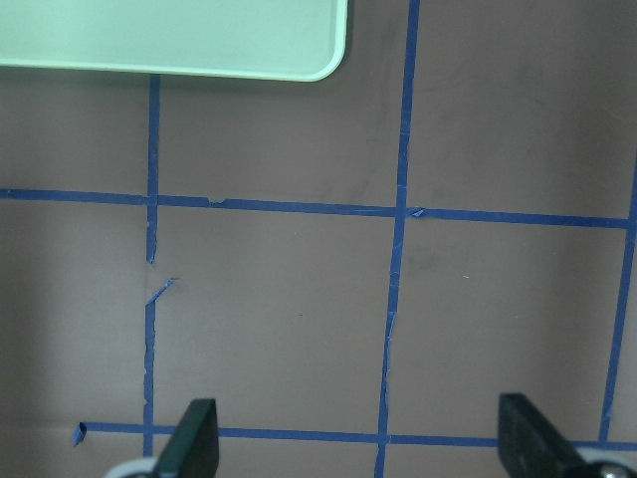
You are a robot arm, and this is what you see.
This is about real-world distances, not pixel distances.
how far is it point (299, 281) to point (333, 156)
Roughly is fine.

About 13 cm

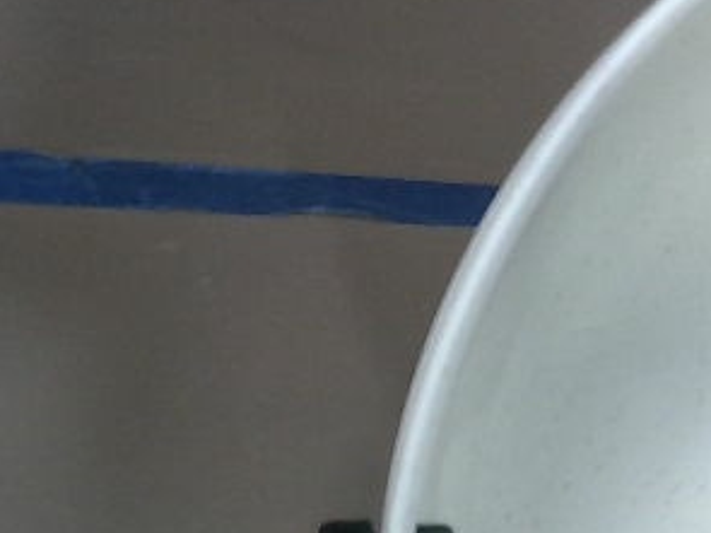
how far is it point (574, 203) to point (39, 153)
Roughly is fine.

About 12 cm

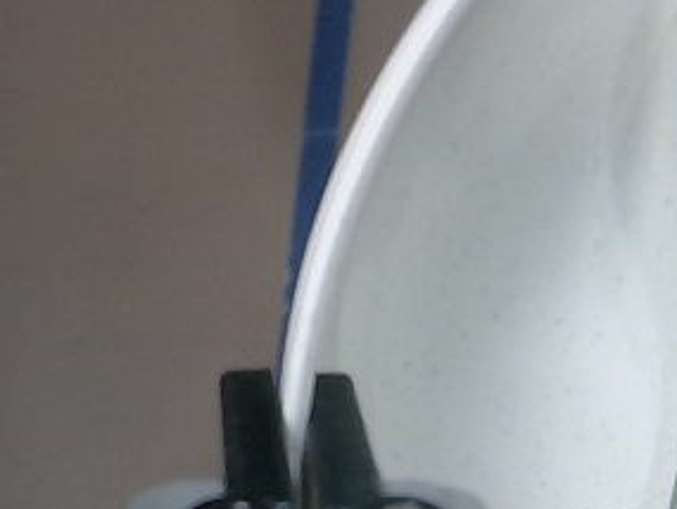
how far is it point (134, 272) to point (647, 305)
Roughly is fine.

About 12 cm

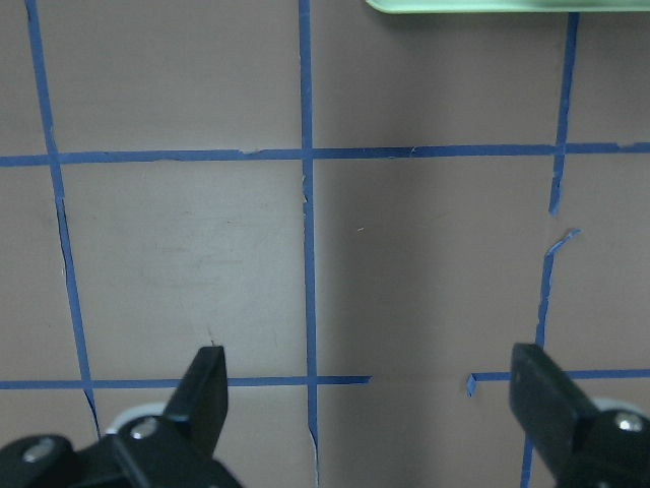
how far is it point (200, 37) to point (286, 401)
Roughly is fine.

About 37 cm

